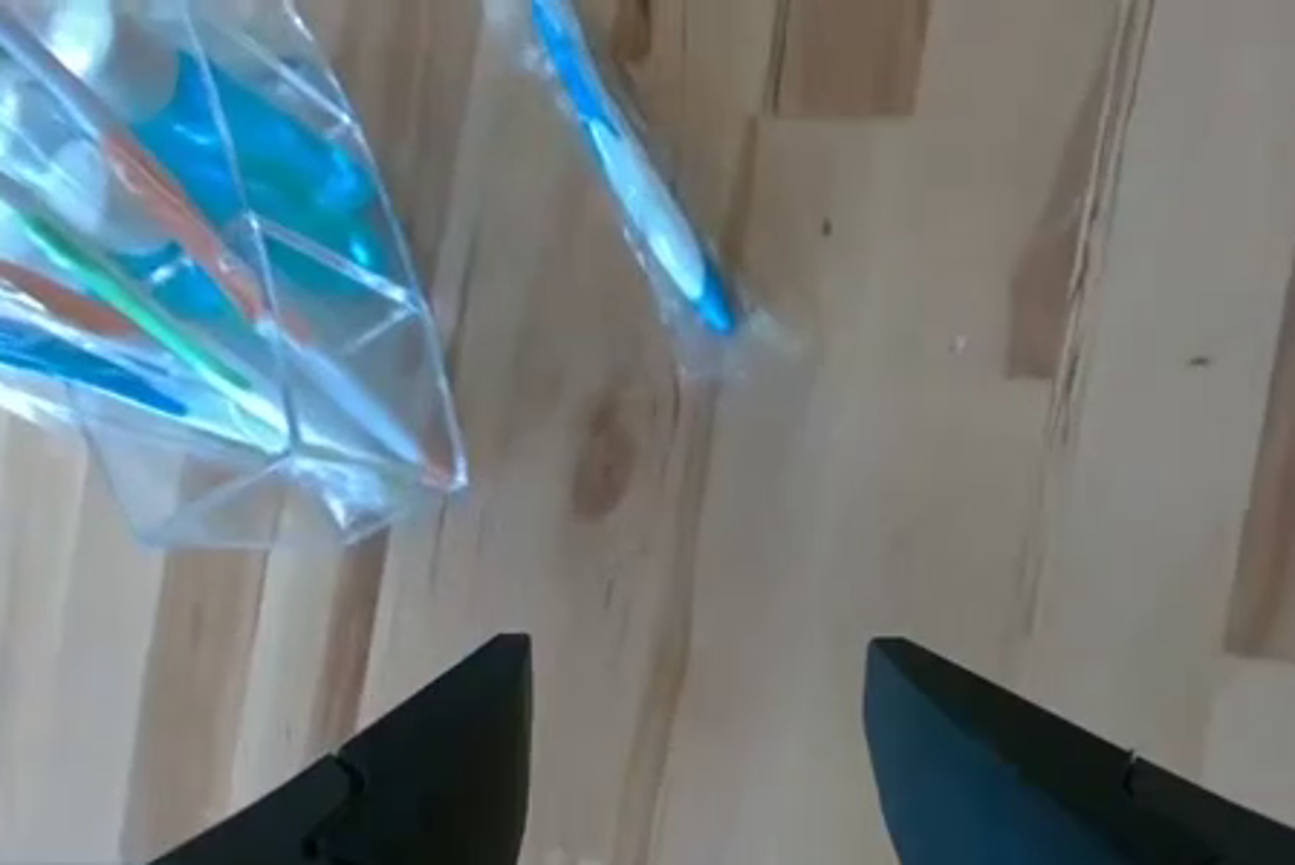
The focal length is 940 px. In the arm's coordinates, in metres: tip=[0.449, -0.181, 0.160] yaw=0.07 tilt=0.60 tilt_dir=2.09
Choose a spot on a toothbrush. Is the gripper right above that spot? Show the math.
Toothbrush: at (622, 160)
Spot straight below the gripper: (803, 698)
Offset right in the image ≈ -0.042 m
Offset up in the image ≈ 0.147 m
Image right, in the arm's axes = (cos(yaw), sin(yaw)) = (cos(0.07), sin(0.07)) = (0.998, 0.070)
Image up, in the arm's axes = (-sin(yaw), cos(yaw)) = (-0.070, 0.998)
Move = offset right × image right + offset up × image up = -0.042 × (0.998, 0.070) + 0.147 × (-0.070, 0.998) = (-0.052, 0.144) m
Target = tip + move = (0.449, -0.181) + (-0.052, 0.144) = (0.397, -0.037) m
Distance to move = √((-0.052)² + 0.144²) = 0.153 m
Lined up (within 0.02 m)? 0.153 ≥ 0.02, so no
